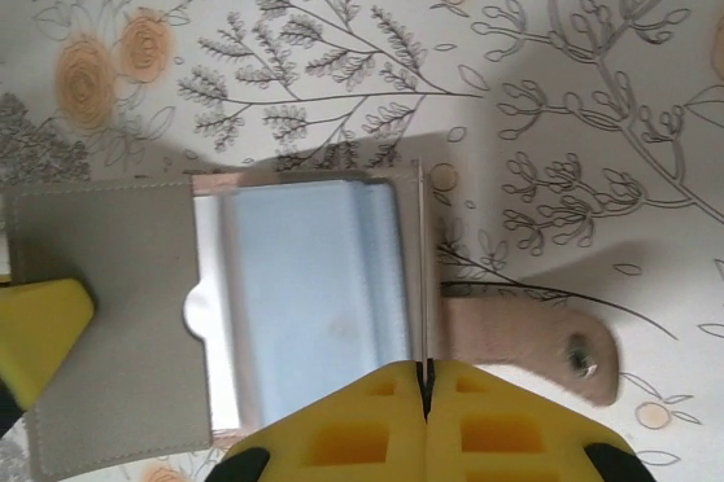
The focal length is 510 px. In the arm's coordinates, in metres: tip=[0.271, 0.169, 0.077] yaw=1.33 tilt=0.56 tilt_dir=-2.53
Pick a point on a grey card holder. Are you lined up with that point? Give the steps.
Grey card holder: pixel (125, 401)
Going straight down, the gripper lands at: (515, 296)
Error right in the image ≈ -0.134 m
Error up in the image ≈ -0.044 m
Image right, in the arm's axes = (cos(yaw), sin(yaw)) = (cos(1.33), sin(1.33)) = (0.238, 0.971)
Image up, in the arm's axes = (-sin(yaw), cos(yaw)) = (-0.971, 0.238)
Move = error right × image right + error up × image up = -0.134 × (0.238, 0.971) + (-0.044) × (-0.971, 0.238) = (0.011, -0.141) m
New position = tip + move = (0.271, 0.169) + (0.011, -0.141) = (0.282, 0.028) m
Distance to move = √(0.011² + (-0.141)²) = 0.141 m
Lined up (within 0.02 m)? 0.141 ≥ 0.02, so no
